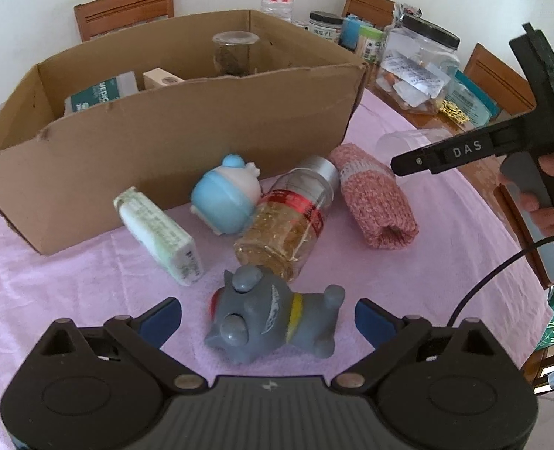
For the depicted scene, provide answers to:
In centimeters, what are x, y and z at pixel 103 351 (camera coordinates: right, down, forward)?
(-6.3, 4.5, 7.7)

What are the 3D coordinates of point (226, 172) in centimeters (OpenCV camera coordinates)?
(-3.2, -3.4, 17.3)

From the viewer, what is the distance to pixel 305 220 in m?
0.162

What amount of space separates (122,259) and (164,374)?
0.143 metres

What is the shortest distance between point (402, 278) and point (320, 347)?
0.100 meters

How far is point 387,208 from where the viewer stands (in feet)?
0.578

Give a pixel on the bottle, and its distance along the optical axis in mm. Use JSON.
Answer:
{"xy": [291, 223], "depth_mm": 158}

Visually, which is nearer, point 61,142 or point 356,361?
point 61,142

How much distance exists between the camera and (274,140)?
0.195m

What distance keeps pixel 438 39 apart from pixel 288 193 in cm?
31.9

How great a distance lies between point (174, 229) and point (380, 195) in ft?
0.441

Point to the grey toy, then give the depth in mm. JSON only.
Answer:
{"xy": [269, 319], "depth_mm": 126}

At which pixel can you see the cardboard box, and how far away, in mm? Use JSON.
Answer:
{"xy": [184, 142], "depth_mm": 158}

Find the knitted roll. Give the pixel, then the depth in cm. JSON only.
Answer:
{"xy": [376, 201], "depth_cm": 17.8}

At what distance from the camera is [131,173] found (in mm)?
155

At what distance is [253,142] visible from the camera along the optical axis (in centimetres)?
18.7

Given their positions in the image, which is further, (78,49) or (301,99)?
(78,49)

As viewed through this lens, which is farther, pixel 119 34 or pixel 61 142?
pixel 119 34

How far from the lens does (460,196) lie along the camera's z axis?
0.831ft

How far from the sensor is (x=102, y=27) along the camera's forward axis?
64.1 cm

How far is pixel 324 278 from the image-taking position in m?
0.185
